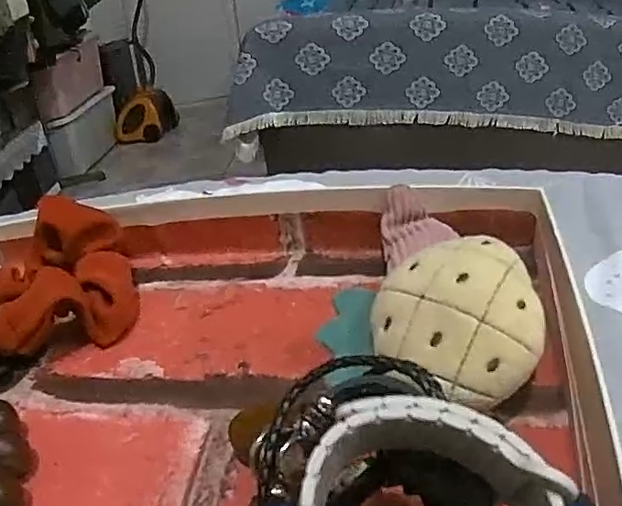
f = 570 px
**Question:** Is the white strap located at [450, 433] farther from the camera than pixel [245, 116], or is it the other way around? Write n/a for anything that's not in the picture.
**Answer:** Pixel [245, 116]

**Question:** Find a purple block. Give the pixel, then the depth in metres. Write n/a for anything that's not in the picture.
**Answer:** n/a

**Question:** Looking at this photo, what's the depth of the tray located at [595, 413]? Report lengths in metres. Write n/a for anything that's not in the picture.
**Answer:** 0.138 m

